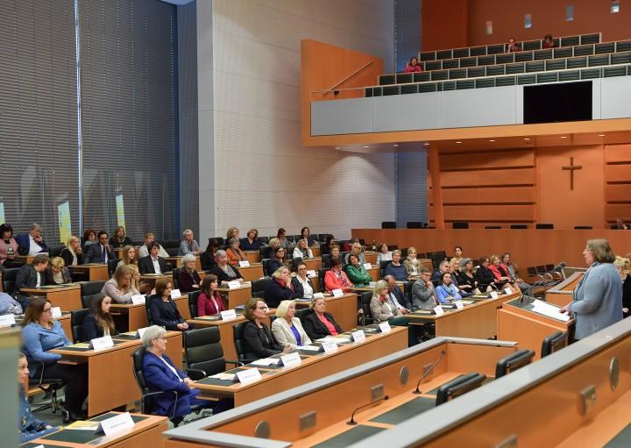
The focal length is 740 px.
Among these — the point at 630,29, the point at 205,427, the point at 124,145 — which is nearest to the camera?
the point at 205,427

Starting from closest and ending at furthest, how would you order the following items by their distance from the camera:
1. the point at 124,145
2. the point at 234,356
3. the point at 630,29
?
the point at 234,356, the point at 124,145, the point at 630,29

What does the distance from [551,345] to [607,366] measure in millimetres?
272

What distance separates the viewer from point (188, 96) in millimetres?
15758

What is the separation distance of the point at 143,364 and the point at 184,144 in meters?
11.0

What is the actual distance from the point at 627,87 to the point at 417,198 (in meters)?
8.59

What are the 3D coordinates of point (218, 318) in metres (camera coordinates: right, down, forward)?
(-0.98, 0.96, 7.44)

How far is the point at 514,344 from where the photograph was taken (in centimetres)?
443

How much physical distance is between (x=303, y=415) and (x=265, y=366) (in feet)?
7.02

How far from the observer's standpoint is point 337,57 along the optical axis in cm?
1727

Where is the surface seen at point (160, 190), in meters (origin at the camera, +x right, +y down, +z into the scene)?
(-3.28, -0.71, 15.60)

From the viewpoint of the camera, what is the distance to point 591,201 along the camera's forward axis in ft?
58.4

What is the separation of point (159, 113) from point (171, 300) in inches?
339

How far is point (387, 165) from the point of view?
21.2 metres

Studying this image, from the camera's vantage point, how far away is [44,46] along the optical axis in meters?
13.2

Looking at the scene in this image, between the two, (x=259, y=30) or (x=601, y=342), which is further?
(x=259, y=30)

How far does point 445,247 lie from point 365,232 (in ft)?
7.27

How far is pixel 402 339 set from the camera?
7078mm

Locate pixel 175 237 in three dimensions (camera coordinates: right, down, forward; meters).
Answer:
(-2.99, 0.28, 15.75)

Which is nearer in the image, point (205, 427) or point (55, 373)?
point (205, 427)

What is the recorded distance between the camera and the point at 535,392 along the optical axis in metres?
2.62

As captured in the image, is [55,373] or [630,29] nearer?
[55,373]

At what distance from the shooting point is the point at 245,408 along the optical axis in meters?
2.87
